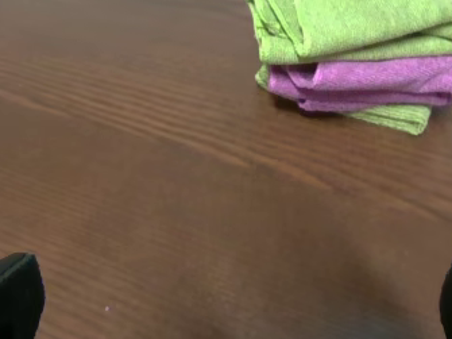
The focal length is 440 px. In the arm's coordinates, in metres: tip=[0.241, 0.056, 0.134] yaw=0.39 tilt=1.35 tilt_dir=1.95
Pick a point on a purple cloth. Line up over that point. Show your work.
Purple cloth: at (377, 81)
Spot straight below the gripper: below the picture
Error right in the picture ≈ 0.109 m
Error up in the picture ≈ 0.220 m
Picture right, in the arm's axes = (cos(yaw), sin(yaw)) = (cos(0.39), sin(0.39)) = (0.925, 0.380)
Picture up, in the arm's axes = (-sin(yaw), cos(yaw)) = (-0.380, 0.925)
Move = error right × picture right + error up × picture up = 0.109 × (0.925, 0.380) + 0.220 × (-0.380, 0.925) = (0.017, 0.245) m
Goal = tip + move = (0.241, 0.056) + (0.017, 0.245) = (0.258, 0.301) m
Distance to move = √(0.017² + 0.245²) = 0.246 m
Lined up before the move (within 0.02 m)? 0.246 ≥ 0.02, so no
